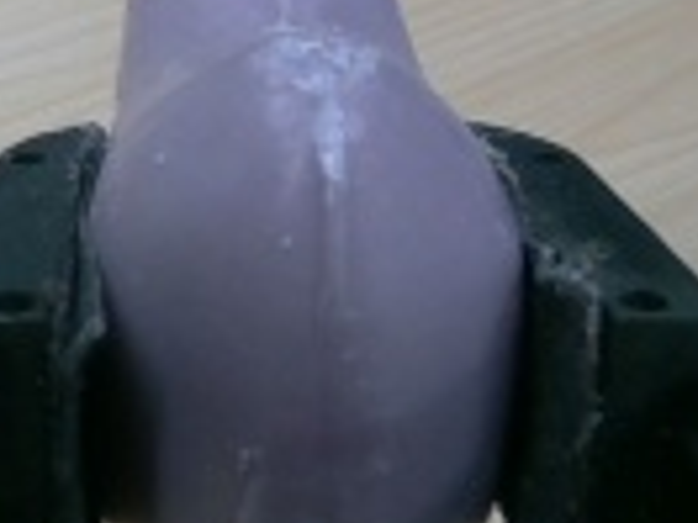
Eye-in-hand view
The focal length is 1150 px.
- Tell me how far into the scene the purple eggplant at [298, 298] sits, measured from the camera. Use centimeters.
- 7.4 centimeters
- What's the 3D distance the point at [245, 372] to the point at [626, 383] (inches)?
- 1.0 inches
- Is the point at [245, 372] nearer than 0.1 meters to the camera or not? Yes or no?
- yes
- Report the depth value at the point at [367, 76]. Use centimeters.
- 8.2 centimeters
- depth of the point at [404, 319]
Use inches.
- 3.0 inches
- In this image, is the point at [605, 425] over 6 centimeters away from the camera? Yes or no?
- yes
